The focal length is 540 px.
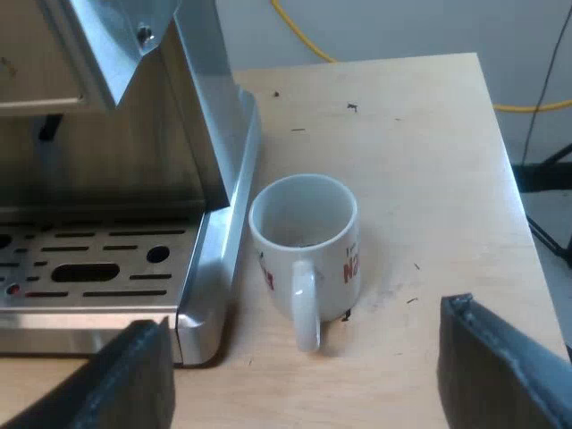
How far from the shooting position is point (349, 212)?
16.33 inches

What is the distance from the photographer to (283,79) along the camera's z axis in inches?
28.39

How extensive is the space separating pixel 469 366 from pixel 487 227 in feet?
1.40

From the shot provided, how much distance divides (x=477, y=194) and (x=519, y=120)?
1187mm

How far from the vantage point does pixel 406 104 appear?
0.65 meters

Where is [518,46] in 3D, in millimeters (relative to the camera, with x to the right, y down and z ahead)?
(588, -468, 1441)

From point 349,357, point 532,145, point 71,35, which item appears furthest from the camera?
point 532,145

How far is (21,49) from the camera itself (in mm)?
280

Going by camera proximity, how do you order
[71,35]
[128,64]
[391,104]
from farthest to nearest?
[391,104] > [128,64] > [71,35]

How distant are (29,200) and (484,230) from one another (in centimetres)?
41.5

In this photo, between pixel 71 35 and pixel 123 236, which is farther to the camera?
pixel 123 236

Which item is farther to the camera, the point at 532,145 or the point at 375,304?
the point at 532,145

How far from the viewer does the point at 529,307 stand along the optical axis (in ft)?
1.44

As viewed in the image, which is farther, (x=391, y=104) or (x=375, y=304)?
(x=391, y=104)

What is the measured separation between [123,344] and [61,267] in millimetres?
392

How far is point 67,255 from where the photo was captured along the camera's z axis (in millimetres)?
459

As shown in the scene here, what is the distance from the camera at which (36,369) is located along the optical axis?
45.2 centimetres

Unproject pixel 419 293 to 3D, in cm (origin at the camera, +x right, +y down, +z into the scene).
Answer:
(10.6, 5.8, 46.0)

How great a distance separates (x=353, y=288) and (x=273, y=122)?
28.6 centimetres

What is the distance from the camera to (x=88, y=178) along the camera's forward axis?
47.2 cm

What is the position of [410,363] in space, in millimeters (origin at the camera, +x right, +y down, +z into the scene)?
(89, 106, 417)

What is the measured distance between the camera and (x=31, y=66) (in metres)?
0.29

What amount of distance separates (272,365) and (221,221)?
0.13 meters
